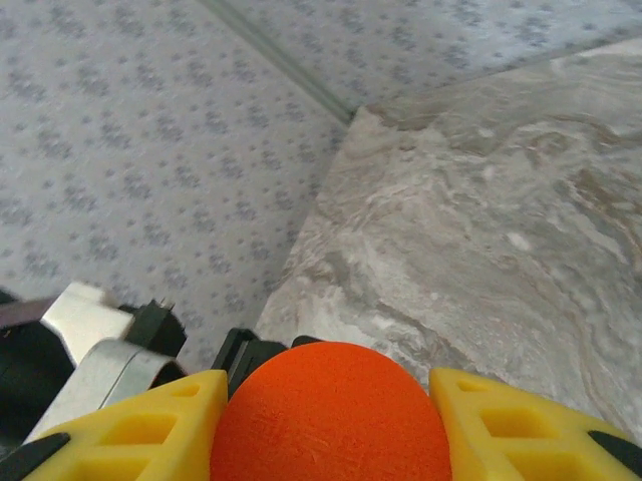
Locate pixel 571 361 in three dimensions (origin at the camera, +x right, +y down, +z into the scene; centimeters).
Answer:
(21.7, 10.5, 33.8)

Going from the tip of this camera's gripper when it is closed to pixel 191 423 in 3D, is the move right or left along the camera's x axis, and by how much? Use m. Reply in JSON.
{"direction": "left", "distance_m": 0.024}

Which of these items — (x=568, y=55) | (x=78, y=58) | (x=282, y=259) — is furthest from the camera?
(x=282, y=259)

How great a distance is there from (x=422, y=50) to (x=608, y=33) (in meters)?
0.24

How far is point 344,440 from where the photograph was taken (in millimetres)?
77

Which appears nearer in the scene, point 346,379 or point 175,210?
point 346,379

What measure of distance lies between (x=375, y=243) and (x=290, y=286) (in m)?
0.20

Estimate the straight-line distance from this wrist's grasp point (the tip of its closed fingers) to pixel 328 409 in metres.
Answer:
0.01

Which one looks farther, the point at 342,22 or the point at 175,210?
the point at 175,210

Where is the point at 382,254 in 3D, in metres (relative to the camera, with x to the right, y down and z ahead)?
(0.088, 0.019, 0.574)

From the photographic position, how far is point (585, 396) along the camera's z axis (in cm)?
32.0

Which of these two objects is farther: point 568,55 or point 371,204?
point 371,204

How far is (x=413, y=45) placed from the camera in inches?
23.95

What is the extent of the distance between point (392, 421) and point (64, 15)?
0.75 metres

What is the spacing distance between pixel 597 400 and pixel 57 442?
37.7cm

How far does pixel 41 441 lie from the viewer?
62mm

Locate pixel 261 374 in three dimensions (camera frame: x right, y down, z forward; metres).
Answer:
(-0.014, 0.030, 0.087)

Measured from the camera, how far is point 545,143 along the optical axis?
1.483 ft

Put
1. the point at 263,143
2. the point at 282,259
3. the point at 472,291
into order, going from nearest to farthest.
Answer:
the point at 472,291 → the point at 263,143 → the point at 282,259

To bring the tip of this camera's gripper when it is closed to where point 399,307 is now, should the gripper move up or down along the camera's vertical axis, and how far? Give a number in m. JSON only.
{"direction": "down", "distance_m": 0.050}

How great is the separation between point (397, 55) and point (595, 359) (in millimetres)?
528

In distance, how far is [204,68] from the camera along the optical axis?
705 mm

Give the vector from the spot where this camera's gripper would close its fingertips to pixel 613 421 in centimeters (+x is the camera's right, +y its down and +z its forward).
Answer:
(22.4, 10.4, 20.7)

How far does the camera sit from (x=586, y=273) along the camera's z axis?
360 mm

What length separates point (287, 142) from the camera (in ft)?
2.67

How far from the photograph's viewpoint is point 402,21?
0.57 m

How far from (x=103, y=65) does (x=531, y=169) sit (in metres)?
0.65
